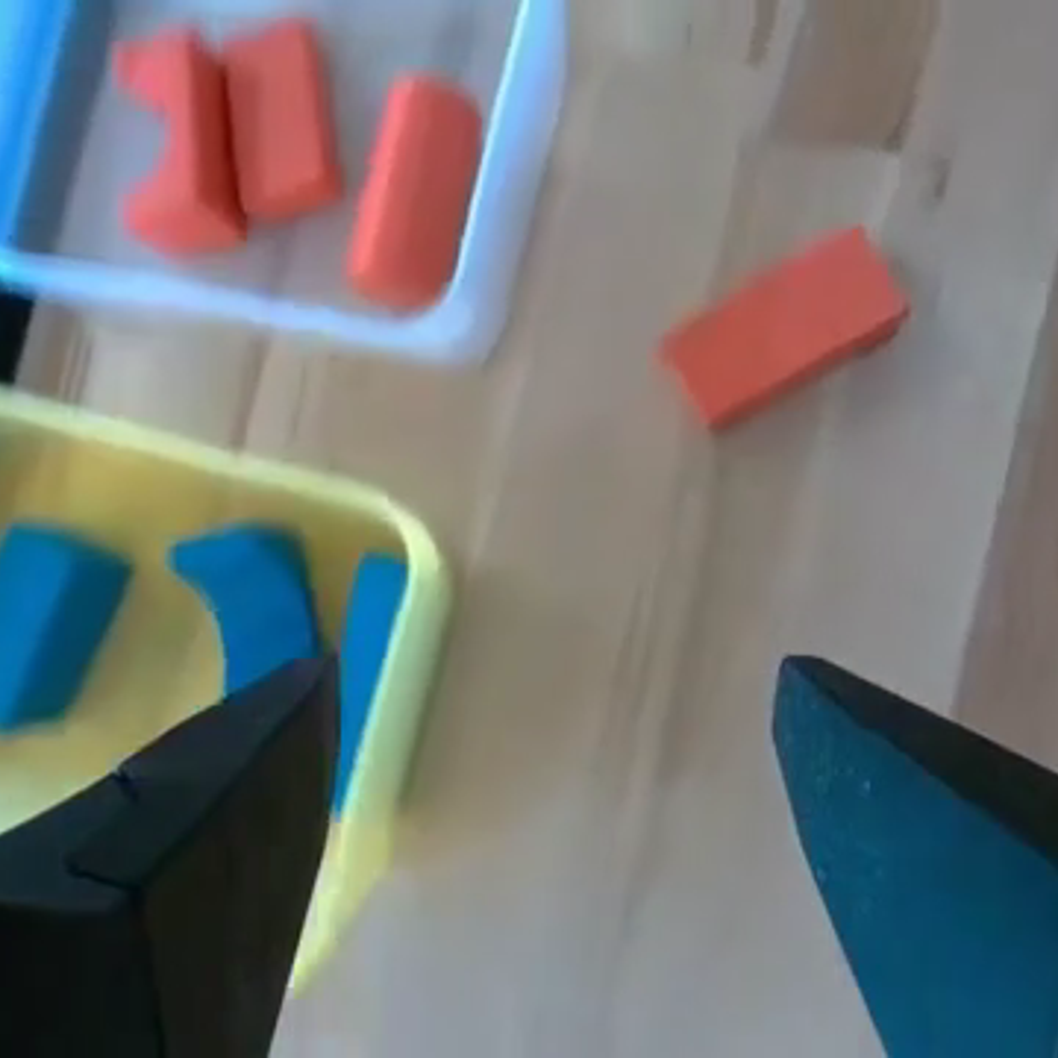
The yellow tray at pixel (154,656) stays where it is. Does the red-orange bar need to be moved left or right to reach it?
Left.
Down or up in the picture: which way must the yellow tray at pixel (154,656) go to end up at the red-orange bar?
Up.
Would the red-orange bar turn out too wide for fingers spreading to 10 millimetres? Answer yes or no.
Yes.
